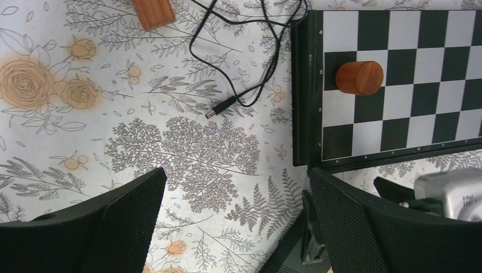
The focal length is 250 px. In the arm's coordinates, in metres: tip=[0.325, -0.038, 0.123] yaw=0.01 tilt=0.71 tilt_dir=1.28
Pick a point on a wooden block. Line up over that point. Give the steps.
Wooden block: pixel (152, 12)
Spot straight below the gripper: (213, 135)
Offset right in the image ≈ -0.052 m
Offset up in the image ≈ 0.112 m
Image right, in the arm's axes = (cos(yaw), sin(yaw)) = (cos(0.01), sin(0.01)) = (1.000, 0.010)
Image up, in the arm's axes = (-sin(yaw), cos(yaw)) = (-0.010, 1.000)
Move = offset right * image right + offset up * image up = -0.052 * (1.000, 0.010) + 0.112 * (-0.010, 1.000) = (-0.053, 0.111) m
New position = tip + move = (0.325, -0.038) + (-0.053, 0.111) = (0.272, 0.073) m
Distance to move = sqrt((-0.053)^2 + 0.111^2) = 0.123 m
Lined up before moving (within 0.02 m)? 0.123 >= 0.02, so no
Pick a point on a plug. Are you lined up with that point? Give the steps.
Plug: pixel (214, 112)
Spot straight below the gripper: (213, 135)
Offset right in the image ≈ 0.001 m
Offset up in the image ≈ 0.025 m
Image right, in the arm's axes = (cos(yaw), sin(yaw)) = (cos(0.01), sin(0.01)) = (1.000, 0.010)
Image up, in the arm's axes = (-sin(yaw), cos(yaw)) = (-0.010, 1.000)
Move = offset right * image right + offset up * image up = 0.001 * (1.000, 0.010) + 0.025 * (-0.010, 1.000) = (0.001, 0.025) m
New position = tip + move = (0.325, -0.038) + (0.001, 0.025) = (0.326, -0.013) m
Distance to move = sqrt(0.001^2 + 0.025^2) = 0.025 m
Lined up (within 0.02 m)? 0.025 >= 0.02, so no
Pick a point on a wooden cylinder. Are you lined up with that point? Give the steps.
Wooden cylinder: pixel (358, 78)
Spot straight below the gripper: (213, 135)
Offset right in the image ≈ 0.116 m
Offset up in the image ≈ 0.058 m
Image right, in the arm's axes = (cos(yaw), sin(yaw)) = (cos(0.01), sin(0.01)) = (1.000, 0.010)
Image up, in the arm's axes = (-sin(yaw), cos(yaw)) = (-0.010, 1.000)
Move = offset right * image right + offset up * image up = 0.116 * (1.000, 0.010) + 0.058 * (-0.010, 1.000) = (0.115, 0.059) m
New position = tip + move = (0.325, -0.038) + (0.115, 0.059) = (0.440, 0.021) m
Distance to move = sqrt(0.115^2 + 0.059^2) = 0.129 m
Lined up (within 0.02 m)? 0.129 >= 0.02, so no
